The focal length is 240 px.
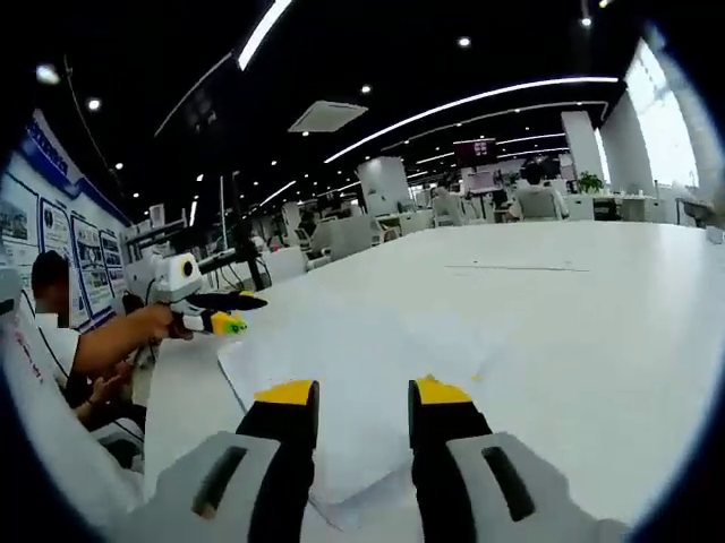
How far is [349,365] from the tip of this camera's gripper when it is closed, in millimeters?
110

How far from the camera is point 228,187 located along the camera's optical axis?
2.336 ft

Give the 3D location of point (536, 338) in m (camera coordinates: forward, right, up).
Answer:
(0.177, 0.165, -0.061)

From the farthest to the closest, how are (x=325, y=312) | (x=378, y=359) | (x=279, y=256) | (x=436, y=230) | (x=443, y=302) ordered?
(x=279, y=256) → (x=436, y=230) → (x=325, y=312) → (x=443, y=302) → (x=378, y=359)

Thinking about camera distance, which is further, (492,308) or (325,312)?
(325,312)

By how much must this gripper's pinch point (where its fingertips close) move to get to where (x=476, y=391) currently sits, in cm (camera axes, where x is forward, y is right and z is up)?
(2.1, 7.4, -3.3)

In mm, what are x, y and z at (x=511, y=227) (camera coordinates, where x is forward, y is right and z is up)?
(730, 535, 169)

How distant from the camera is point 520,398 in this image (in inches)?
4.89

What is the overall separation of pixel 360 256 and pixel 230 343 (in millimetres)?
570

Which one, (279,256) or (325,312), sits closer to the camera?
(325,312)

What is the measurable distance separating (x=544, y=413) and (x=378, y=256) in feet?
2.215

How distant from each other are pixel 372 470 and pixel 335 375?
11.5 cm

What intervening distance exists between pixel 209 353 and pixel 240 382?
0.138 meters

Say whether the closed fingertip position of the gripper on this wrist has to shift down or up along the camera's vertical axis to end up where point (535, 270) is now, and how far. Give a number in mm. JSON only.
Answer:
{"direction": "up", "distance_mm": 61}

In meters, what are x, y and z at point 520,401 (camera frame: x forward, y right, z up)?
(0.122, 0.110, -0.089)

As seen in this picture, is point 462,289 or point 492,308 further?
point 462,289

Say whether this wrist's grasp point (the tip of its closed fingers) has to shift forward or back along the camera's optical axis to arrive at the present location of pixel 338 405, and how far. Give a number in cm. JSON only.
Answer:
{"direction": "forward", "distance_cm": 4.6}

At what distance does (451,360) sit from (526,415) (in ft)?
0.304

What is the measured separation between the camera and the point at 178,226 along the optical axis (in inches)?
141.12

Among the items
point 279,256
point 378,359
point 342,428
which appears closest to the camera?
point 342,428

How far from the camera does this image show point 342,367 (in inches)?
9.01

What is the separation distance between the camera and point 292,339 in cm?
31.2

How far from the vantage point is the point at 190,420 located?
6.26 inches

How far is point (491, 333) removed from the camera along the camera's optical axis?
21.5 centimetres

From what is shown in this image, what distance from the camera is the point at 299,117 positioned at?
300.8cm

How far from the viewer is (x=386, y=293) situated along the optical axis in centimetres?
41.1

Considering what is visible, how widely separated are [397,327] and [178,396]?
29.6cm
